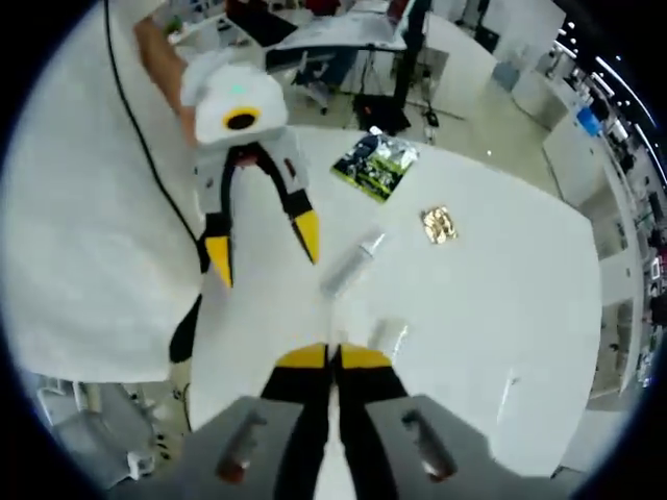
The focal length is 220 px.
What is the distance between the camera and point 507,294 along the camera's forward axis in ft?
1.020

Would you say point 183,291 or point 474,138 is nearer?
point 183,291

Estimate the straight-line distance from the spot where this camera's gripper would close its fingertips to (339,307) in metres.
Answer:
0.183

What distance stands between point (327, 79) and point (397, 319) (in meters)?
1.731

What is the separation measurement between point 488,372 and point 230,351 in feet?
1.429

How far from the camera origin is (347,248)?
336 millimetres

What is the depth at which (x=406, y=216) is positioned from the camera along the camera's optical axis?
0.356m

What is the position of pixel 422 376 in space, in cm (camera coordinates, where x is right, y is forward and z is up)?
(13.4, 27.2, -19.9)

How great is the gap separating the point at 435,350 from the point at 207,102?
396 mm

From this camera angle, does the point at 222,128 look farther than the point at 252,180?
No

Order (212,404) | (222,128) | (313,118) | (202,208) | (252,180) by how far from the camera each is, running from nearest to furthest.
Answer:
(222,128), (202,208), (212,404), (252,180), (313,118)

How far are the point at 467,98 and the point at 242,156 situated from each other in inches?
80.18

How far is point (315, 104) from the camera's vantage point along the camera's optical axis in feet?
4.907

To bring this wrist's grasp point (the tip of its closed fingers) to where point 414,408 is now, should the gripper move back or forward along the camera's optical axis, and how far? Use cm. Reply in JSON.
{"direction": "back", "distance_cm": 7.6}

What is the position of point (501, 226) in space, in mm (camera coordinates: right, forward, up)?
(348, 356, 43)

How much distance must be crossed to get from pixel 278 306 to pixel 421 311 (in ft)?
0.707

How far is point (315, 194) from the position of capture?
1.202 feet

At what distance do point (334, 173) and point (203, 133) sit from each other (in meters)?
0.277

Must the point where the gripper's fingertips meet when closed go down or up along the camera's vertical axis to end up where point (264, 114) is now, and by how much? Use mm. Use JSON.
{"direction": "up", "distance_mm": 152}

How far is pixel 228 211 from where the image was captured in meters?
0.178

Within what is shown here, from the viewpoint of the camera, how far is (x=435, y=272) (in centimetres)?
32.5

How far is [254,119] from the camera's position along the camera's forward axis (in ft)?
0.434

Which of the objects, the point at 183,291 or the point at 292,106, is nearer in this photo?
the point at 183,291

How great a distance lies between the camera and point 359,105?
1.404 metres

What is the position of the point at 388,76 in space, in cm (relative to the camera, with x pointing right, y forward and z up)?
(42.2, 129.8, 135.2)

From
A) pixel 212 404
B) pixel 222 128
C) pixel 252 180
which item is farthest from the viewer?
pixel 252 180

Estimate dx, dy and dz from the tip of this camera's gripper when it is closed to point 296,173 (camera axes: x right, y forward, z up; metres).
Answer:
(-0.046, 0.059, 0.122)
